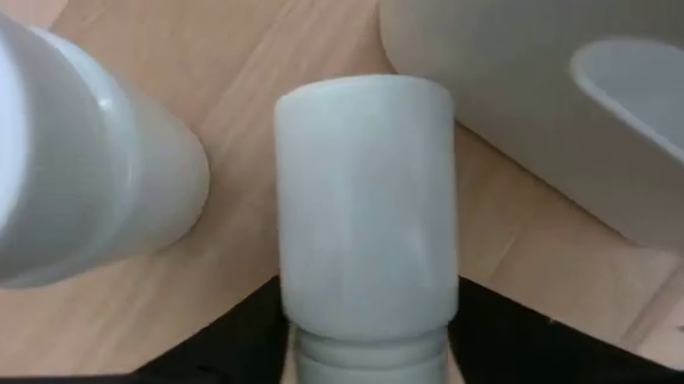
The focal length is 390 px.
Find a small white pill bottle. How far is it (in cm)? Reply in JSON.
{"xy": [365, 241], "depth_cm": 7.6}
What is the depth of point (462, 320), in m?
0.090
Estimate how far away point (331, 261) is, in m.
0.077
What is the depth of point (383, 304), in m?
0.076
